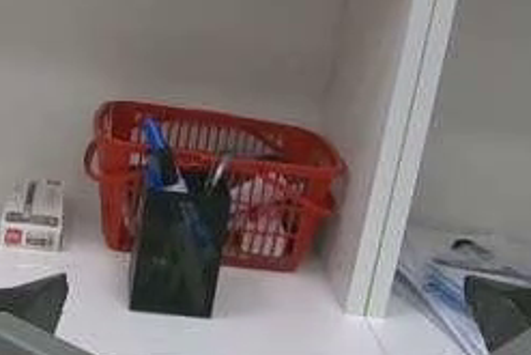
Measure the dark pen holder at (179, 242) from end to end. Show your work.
Actual size ≈ 11.3 cm
Opposite edges: (167, 312), (191, 174)
Apparent size = √((191 - 167)² + (312 - 174)²) = 140 px
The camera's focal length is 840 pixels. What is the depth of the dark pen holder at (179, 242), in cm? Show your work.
Depth = focal length · actual size / apparent size = 840 · 11.3 / 140 = 67.8 cm
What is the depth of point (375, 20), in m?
0.75
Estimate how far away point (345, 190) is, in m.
0.78
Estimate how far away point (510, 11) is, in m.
0.90
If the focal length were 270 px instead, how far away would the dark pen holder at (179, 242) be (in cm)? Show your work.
Depth = focal length · actual size / apparent size = 270 · 11.3 / 140 = 21.8 cm
